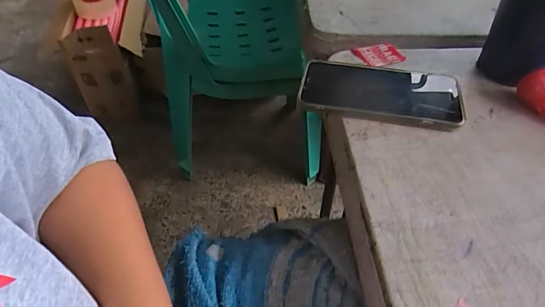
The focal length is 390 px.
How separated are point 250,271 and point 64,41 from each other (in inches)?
40.98

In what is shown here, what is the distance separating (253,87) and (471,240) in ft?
2.29

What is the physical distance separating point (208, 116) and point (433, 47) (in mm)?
1092

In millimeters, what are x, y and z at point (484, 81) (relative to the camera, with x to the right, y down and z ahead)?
(235, -79, 436)

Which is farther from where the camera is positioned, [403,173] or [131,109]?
[131,109]

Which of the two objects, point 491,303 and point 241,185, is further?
point 241,185

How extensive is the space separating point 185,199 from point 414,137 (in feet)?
3.11

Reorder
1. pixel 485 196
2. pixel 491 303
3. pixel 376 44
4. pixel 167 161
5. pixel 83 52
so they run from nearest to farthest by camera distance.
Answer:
pixel 491 303, pixel 485 196, pixel 376 44, pixel 83 52, pixel 167 161

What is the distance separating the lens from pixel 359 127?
1.241 feet

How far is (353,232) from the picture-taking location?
32.3 centimetres

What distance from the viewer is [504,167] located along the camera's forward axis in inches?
13.64

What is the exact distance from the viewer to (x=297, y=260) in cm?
35.3

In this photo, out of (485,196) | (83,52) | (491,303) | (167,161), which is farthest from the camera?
(167,161)

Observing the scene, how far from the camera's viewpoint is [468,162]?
0.35 m

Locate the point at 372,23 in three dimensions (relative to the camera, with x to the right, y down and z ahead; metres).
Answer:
(0.131, -0.170, 0.516)

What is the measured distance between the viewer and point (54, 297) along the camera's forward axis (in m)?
0.22

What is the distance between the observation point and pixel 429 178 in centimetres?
33.5

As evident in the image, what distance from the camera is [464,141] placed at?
36.7 centimetres

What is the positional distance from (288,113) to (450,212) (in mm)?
1147

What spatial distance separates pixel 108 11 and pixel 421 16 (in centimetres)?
115.3

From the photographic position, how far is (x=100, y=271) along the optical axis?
0.919 ft

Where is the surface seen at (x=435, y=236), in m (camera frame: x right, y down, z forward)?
(0.123, 0.062, 0.296)

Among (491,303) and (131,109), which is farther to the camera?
(131,109)
